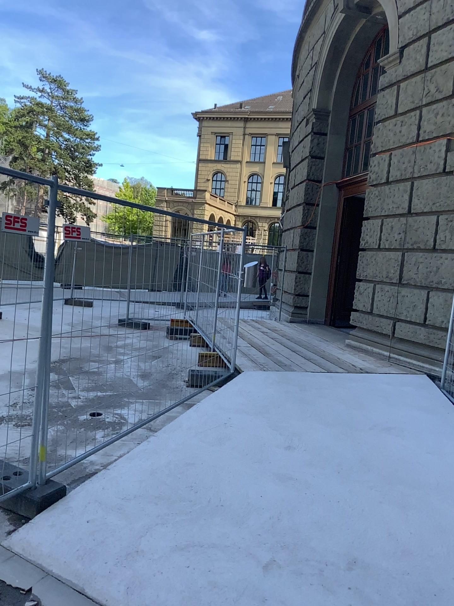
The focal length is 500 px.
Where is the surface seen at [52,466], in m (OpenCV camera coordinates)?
(-1.21, 1.18, 3.50)

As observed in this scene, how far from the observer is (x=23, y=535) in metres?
2.64

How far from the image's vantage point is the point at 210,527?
9.27ft

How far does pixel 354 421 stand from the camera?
456cm

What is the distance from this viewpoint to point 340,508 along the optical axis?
309cm

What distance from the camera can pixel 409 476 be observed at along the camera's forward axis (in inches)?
141

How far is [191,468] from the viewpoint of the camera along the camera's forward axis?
347 cm

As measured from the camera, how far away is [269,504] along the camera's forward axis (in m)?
3.10

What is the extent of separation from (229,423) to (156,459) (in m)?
0.93

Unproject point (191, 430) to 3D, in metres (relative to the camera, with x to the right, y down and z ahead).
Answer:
(-0.28, 1.11, 4.14)

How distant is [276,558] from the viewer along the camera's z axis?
102 inches

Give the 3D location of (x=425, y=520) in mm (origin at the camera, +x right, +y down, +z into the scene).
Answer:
(1200, 1349, 3025)

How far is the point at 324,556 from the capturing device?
2.64m

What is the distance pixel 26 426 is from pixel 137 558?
6.81 feet
